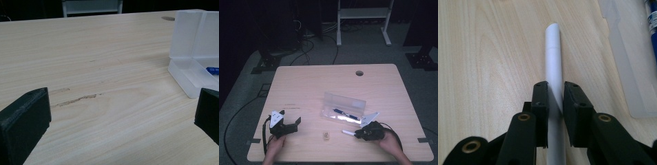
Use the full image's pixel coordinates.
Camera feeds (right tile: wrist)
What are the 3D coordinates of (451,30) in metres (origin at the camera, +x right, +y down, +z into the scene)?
(-0.098, -0.053, 0.146)

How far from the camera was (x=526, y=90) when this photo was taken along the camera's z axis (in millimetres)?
121

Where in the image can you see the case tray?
(627, 72)

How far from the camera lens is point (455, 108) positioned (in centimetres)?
11.7

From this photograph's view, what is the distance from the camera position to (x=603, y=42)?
5.29 inches

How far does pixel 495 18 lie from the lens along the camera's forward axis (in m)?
0.149

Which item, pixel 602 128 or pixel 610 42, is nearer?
pixel 602 128

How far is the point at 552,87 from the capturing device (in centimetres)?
9.8

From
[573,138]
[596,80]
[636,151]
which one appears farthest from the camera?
[596,80]

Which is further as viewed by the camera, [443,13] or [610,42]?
[443,13]

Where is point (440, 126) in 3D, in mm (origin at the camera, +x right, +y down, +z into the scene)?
(-85, 34, 112)

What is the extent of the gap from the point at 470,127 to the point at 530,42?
0.087 meters

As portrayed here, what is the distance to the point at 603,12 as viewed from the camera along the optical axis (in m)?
0.146

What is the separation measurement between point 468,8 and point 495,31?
0.048 m

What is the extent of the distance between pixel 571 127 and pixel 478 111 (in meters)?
0.077

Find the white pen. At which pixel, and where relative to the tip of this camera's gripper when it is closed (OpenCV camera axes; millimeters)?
(553, 58), offset (1, -26, -4)

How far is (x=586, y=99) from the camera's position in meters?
0.078

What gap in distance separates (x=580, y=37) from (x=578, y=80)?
0.140 ft

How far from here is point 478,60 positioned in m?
0.132
